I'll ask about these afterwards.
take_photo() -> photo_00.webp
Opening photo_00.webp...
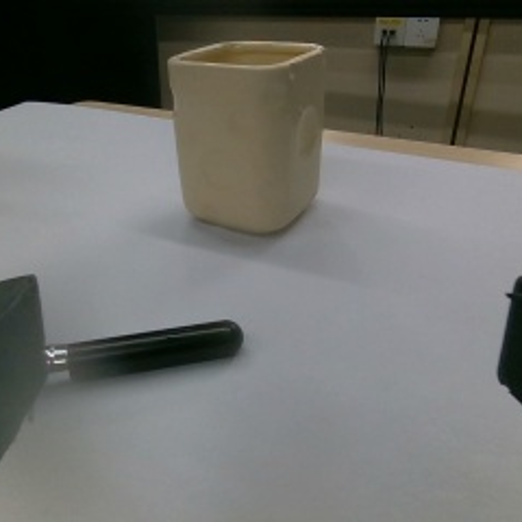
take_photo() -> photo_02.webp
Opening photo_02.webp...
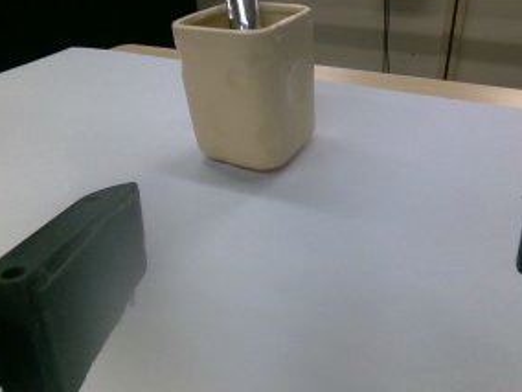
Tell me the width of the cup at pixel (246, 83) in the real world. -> 95mm
